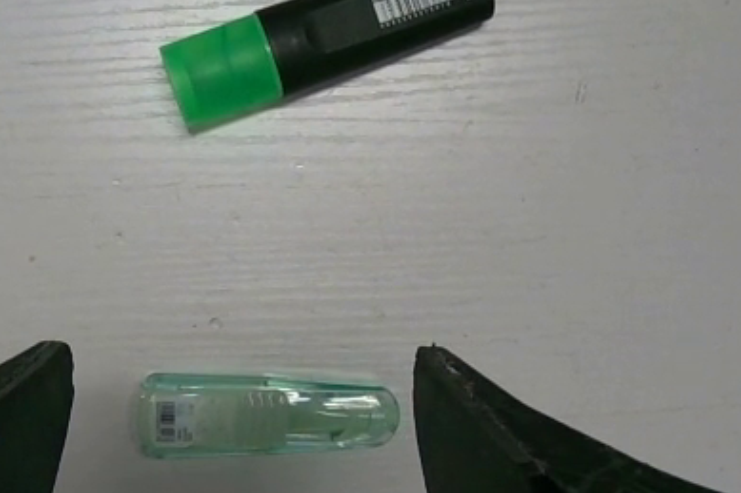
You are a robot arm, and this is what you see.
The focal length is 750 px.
Measure the width of the green cap near (223, 71) from the image. Use centimetres. Number only.
3.2
Quick one: depth of the green cap near (223, 71)? Use centimetres. Number only.
22.7
